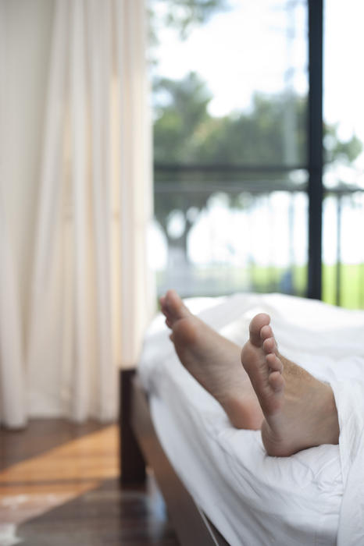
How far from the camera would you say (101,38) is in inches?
108

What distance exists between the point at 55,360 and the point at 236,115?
1.81m

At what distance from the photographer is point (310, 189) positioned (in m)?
2.97

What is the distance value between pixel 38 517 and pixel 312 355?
99 cm

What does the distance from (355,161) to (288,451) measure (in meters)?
3.26

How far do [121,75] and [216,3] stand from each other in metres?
1.02

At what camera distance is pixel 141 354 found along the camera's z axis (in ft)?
5.77

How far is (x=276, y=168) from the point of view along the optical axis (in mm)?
3445

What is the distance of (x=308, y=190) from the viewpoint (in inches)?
118

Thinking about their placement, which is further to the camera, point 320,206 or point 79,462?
point 320,206

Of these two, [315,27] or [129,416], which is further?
[315,27]

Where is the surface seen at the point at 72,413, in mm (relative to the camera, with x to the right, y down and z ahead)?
(-523, 668, 2777)

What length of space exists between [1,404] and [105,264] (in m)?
0.80

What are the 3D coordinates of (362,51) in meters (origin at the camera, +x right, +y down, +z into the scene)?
(1.04, -1.27, 3.34)

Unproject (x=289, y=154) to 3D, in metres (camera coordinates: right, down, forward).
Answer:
(0.65, -0.72, 3.54)

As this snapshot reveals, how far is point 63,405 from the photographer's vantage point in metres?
2.83

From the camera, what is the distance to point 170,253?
3502 millimetres

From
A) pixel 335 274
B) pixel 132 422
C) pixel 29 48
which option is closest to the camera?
pixel 132 422

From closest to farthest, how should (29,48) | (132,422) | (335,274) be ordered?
(132,422) < (29,48) < (335,274)

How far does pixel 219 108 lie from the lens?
353 cm

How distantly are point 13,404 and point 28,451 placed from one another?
377 millimetres

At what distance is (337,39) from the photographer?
3.37 metres
